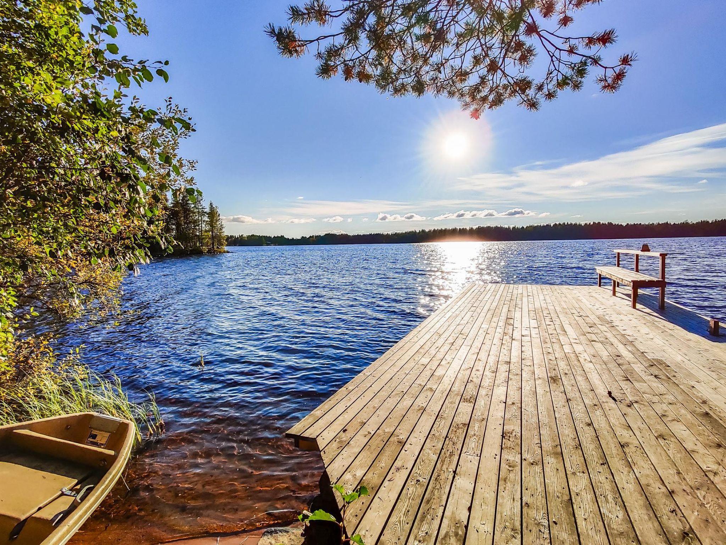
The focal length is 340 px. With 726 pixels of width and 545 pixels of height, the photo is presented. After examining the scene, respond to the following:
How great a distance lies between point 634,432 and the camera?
286 centimetres

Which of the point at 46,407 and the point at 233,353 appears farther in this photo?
the point at 233,353

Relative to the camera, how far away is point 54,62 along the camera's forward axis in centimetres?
281

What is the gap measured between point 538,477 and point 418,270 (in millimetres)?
27388

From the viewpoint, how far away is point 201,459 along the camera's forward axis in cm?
447

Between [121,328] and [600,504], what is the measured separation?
13.6 m

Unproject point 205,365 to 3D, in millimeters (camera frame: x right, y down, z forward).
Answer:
(-3666, 2178, 7941)

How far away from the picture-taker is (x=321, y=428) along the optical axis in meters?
3.04

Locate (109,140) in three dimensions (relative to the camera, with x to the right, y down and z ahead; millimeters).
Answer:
(-2207, -1144, 2959)

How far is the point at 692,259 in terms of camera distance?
95.9 ft

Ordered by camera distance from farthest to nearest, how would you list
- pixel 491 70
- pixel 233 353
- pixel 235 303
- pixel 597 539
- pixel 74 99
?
1. pixel 235 303
2. pixel 233 353
3. pixel 491 70
4. pixel 74 99
5. pixel 597 539

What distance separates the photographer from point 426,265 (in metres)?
35.0

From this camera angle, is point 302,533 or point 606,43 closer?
point 302,533

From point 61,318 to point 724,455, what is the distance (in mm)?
8953

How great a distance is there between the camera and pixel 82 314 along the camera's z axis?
699 centimetres

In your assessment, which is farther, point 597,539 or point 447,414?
point 447,414

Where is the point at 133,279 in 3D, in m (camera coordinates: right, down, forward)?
(-18.17, 0.58, 27.00)

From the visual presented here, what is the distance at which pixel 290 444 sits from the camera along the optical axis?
15.7 ft

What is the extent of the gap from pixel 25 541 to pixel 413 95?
6098 mm

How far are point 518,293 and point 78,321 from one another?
587 inches

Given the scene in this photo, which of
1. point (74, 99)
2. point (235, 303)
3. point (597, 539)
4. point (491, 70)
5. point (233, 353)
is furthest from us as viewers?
point (235, 303)

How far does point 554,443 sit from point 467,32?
4604 mm

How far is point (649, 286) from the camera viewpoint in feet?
23.5
